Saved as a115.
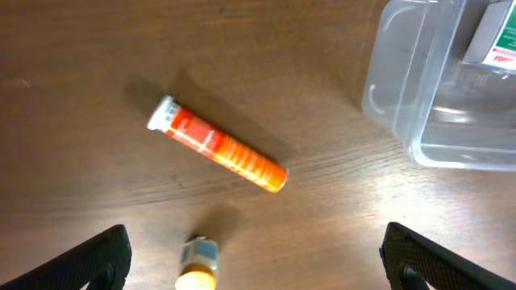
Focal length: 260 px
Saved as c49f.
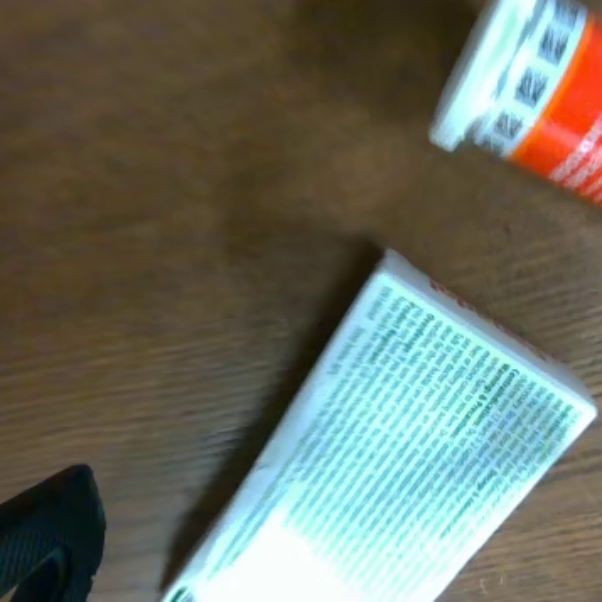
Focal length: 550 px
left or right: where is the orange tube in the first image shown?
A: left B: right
A
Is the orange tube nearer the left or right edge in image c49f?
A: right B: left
A
